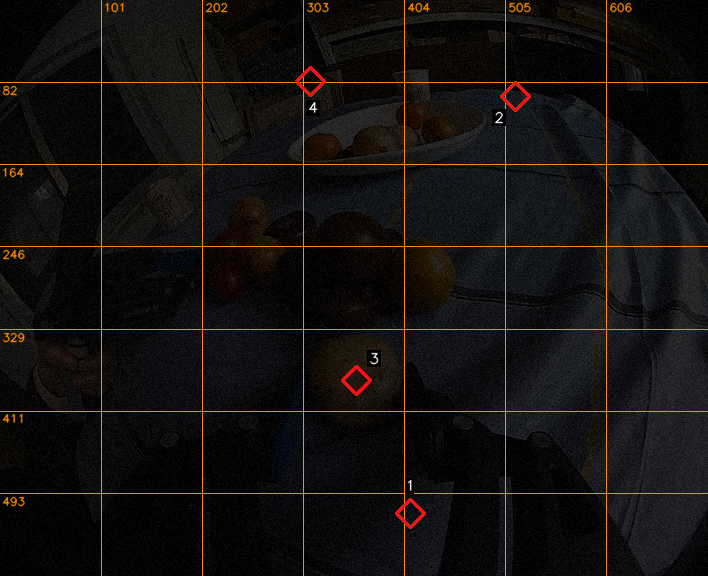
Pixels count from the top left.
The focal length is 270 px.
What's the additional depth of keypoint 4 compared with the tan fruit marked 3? 97.1 centimetres
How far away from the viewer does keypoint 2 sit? 38.5 centimetres
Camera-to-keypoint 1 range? 8.1 centimetres
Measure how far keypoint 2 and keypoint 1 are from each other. 68.6 centimetres
